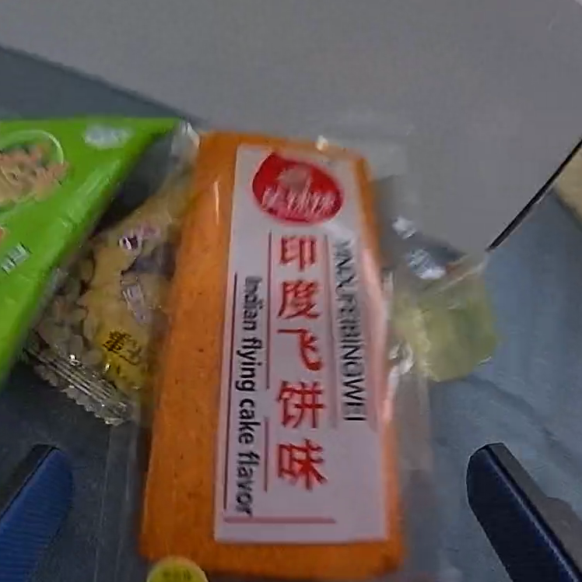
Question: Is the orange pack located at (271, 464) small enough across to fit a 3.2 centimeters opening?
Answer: no

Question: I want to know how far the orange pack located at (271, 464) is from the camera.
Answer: approx. 0.094 meters

